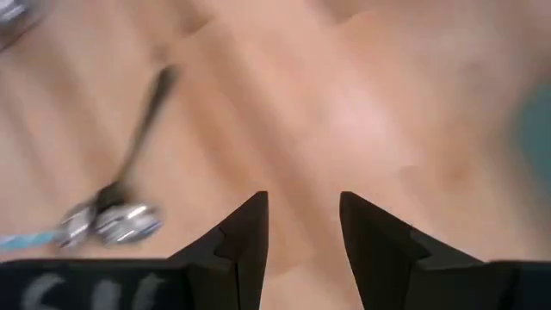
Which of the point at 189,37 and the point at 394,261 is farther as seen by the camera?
the point at 189,37

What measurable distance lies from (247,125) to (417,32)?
0.183 m

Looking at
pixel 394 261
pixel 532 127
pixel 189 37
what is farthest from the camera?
pixel 189 37

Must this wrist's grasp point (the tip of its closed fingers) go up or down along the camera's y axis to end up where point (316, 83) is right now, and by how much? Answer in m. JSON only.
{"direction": "up", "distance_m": 0.089}

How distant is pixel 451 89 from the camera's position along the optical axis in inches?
9.85

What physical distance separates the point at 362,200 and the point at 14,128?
1.374 feet

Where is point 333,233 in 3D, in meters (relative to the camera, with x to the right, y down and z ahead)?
(0.050, 0.072, 0.261)

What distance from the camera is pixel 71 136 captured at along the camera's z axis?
1.034ft

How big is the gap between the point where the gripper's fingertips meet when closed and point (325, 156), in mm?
162

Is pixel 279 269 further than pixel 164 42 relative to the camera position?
No

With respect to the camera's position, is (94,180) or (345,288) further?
(94,180)

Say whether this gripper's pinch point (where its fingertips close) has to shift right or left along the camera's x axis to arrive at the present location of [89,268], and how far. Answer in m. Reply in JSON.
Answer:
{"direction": "left", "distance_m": 0.035}

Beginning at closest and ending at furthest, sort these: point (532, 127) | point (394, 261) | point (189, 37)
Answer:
point (394, 261) → point (532, 127) → point (189, 37)

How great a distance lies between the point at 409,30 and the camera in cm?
25.9

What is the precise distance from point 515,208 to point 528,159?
4.3cm

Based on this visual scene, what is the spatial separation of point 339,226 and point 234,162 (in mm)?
119

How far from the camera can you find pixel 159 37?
303 mm

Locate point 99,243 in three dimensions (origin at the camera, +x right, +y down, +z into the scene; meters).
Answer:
(-0.196, 0.094, 0.301)

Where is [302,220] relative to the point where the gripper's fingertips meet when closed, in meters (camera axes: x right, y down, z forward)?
(0.011, 0.042, 0.157)

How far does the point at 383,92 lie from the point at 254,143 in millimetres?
132

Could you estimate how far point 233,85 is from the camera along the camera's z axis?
0.286 m

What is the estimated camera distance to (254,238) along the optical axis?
7.4 cm

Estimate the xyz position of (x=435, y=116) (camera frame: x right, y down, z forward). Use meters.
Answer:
(0.141, -0.036, 0.251)

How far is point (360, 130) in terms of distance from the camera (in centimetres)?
26.2

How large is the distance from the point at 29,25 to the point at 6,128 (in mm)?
127

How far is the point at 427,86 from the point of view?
0.254 meters

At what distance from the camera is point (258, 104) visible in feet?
0.918
